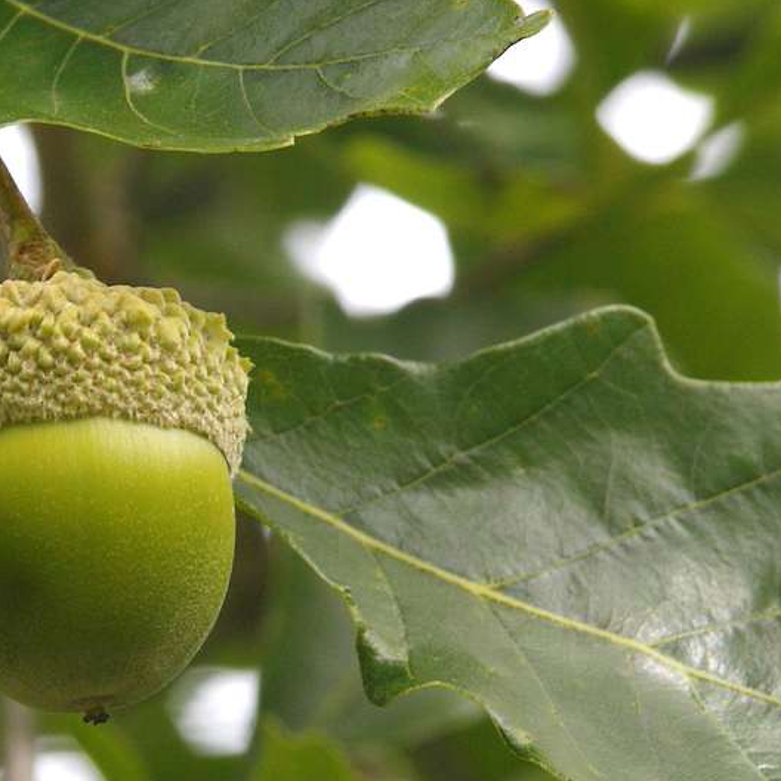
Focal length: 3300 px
(1) How far does the camera sit from the sunlit leaf at x=181, y=8?
1. 0.217 metres
2. 0.308 metres
Solution: 1.
(2) Guess how far the bumpy acorn cap at x=61, y=367 is from the lens.
1. 0.207 metres
2. 0.120 metres
Solution: 1.
